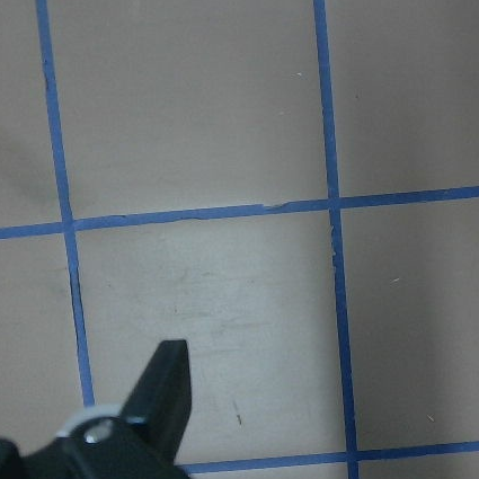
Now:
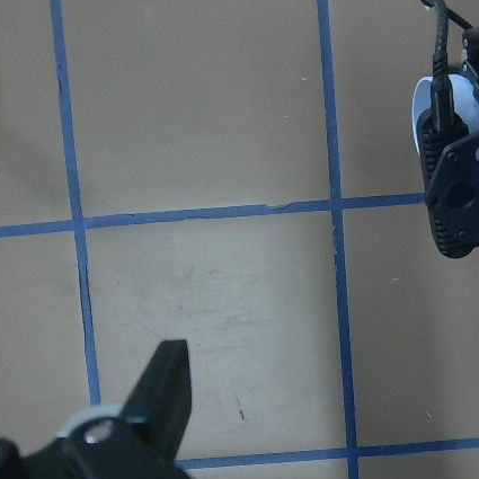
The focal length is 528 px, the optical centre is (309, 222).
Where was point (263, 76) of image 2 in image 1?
[257, 71]
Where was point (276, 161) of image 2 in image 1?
[272, 160]
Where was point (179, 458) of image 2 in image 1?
[178, 461]
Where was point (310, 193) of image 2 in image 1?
[307, 192]
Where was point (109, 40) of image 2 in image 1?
[97, 34]
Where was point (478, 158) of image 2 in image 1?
moved
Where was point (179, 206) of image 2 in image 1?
[172, 207]
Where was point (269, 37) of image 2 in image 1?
[263, 31]
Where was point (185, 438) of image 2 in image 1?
[183, 442]
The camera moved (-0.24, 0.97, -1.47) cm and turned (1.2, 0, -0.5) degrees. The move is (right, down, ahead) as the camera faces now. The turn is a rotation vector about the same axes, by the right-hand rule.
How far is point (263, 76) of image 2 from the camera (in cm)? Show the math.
In image 1: (257, 71)
Lens distortion: small
Corrected for the turn = (257, 71) rotated by (-1.2, 0, 0.5) degrees = (259, 82)
Shift in y = 82 - 76 = 6 px, too small to triangulate
Estimated depth ≈ 47.5 cm
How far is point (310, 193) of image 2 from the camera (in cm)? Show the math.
In image 1: (307, 192)
Lens distortion: small
Corrected for the turn = (307, 192) rotated by (-1.2, 0, 0.5) degrees = (307, 203)
Shift in y = 203 - 193 = 10 px
Pixels from centre = 203 - 222 = -19 px
Depth = (focal length * move down - pixels from centre * move ahead) / shift = (528 * 0.97 - (-19) * (-1.47)) / 10 = (512.16 - 27.93) / 10 = 484.23 / 10 = 48.4 cm
